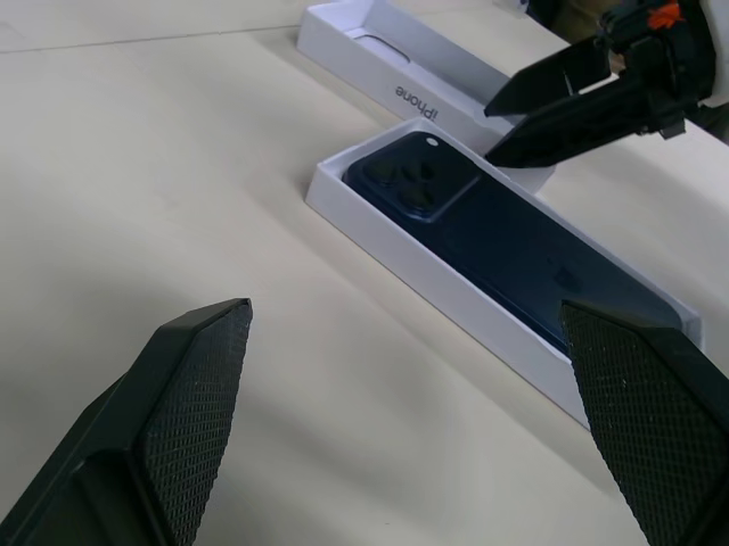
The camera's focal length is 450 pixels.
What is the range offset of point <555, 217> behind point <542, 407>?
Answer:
about 5 centimeters
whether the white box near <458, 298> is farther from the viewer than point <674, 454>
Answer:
yes
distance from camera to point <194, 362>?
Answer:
about 7 centimeters
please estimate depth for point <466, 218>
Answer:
about 20 centimeters
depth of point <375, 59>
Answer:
about 28 centimeters
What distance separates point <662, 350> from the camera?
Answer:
about 7 centimeters
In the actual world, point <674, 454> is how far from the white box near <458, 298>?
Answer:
about 11 centimeters
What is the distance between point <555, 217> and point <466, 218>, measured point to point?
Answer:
about 6 centimeters
